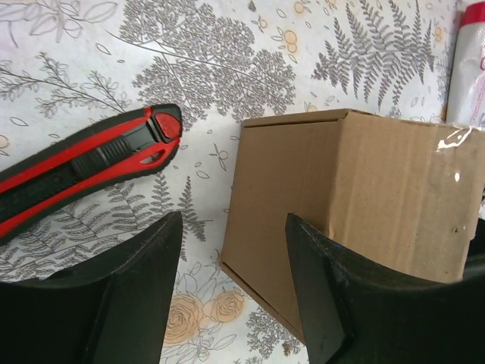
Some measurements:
The point at (309, 18) — depth (mm)? Leave out the unit.
=> 231
What's the distance from my viewpoint to the red-and-black utility knife located at (83, 163) (mm)? Leave out the unit.
=> 160
What is the depth value of the point at (290, 17) (mm)? Leave out the unit.
=> 223
What's the camera depth reading for the point at (455, 55) (mm)? Leave out the unit.
=> 306
nearer the camera? the point at (240, 254) or the point at (317, 210)
=> point at (317, 210)
how far is it the red-and-black utility knife located at (83, 163) to the point at (206, 99)
Give it in mm. Leave out the unit.
=> 90
